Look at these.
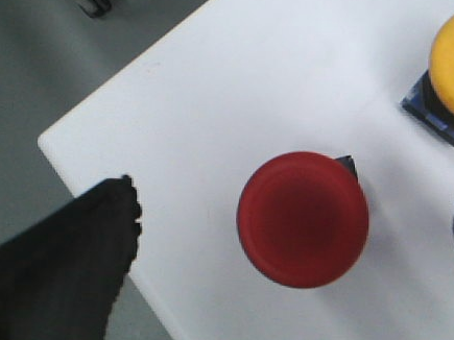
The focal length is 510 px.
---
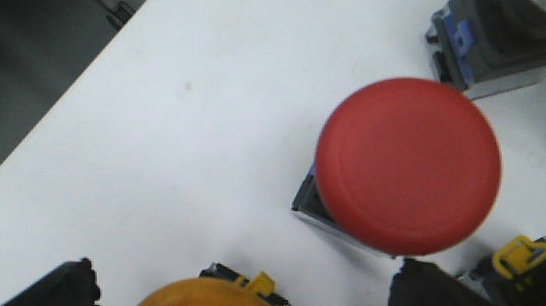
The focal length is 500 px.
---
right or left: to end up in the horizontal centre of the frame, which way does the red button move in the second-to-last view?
left

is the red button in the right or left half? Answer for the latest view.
right

